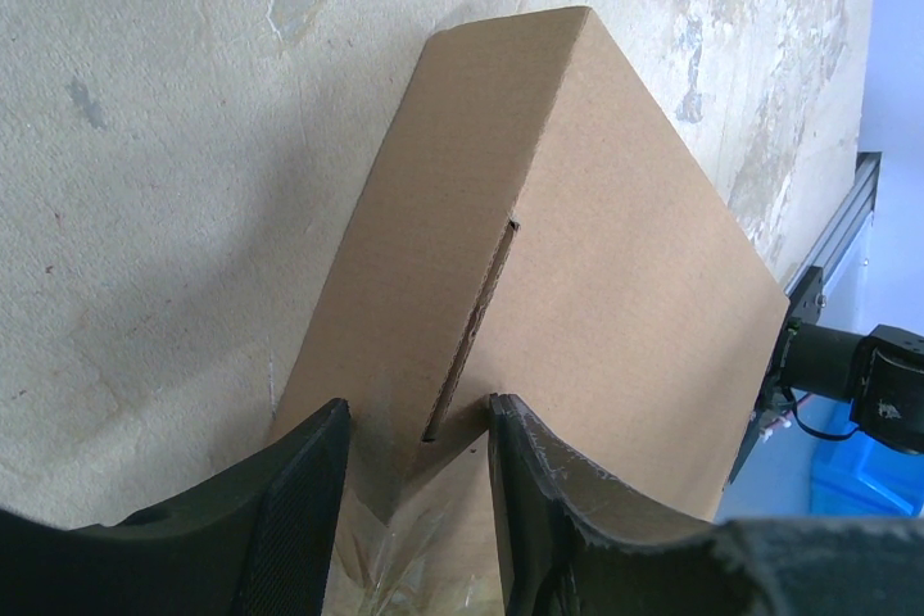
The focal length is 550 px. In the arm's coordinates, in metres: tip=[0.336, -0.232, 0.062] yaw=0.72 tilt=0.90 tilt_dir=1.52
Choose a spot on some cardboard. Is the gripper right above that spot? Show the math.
Cardboard: at (549, 276)
Spot straight below the gripper: (425, 403)
Gap right in the image ≈ 0.035 m
Gap up in the image ≈ 0.032 m
Image right, in the arm's axes = (cos(yaw), sin(yaw)) = (cos(0.72), sin(0.72)) = (0.752, 0.659)
Image up, in the arm's axes = (-sin(yaw), cos(yaw)) = (-0.659, 0.752)
Move = gap right * image right + gap up * image up = 0.035 * (0.752, 0.659) + 0.032 * (-0.659, 0.752) = (0.005, 0.047) m
Goal = tip + move = (0.336, -0.232) + (0.005, 0.047) = (0.341, -0.185) m
Distance to move = sqrt(0.005^2 + 0.047^2) = 0.047 m
Lined up (within 0.02 m)? 0.047 >= 0.02, so no
